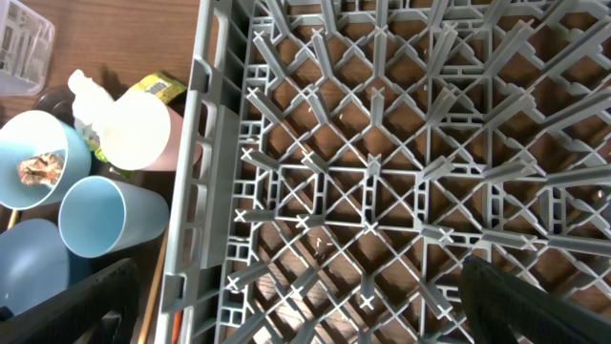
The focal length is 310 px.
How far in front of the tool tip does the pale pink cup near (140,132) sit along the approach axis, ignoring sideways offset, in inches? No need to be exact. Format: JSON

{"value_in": 8}

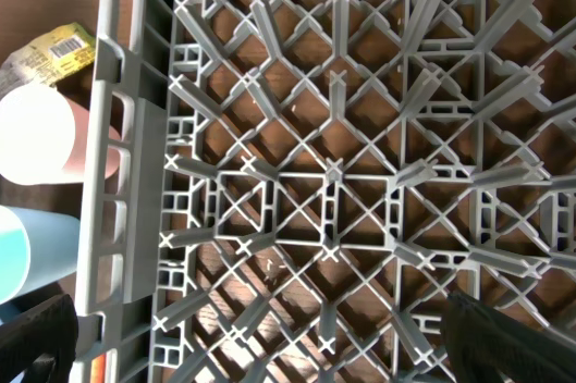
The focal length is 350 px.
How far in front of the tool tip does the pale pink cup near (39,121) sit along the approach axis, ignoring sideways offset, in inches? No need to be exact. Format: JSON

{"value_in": 7}

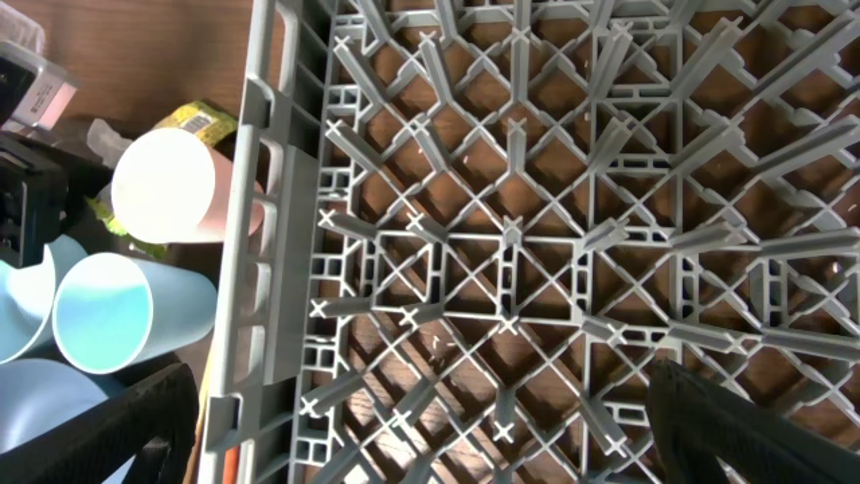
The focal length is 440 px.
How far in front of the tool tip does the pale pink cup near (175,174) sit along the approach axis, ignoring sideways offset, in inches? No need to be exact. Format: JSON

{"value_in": 8}

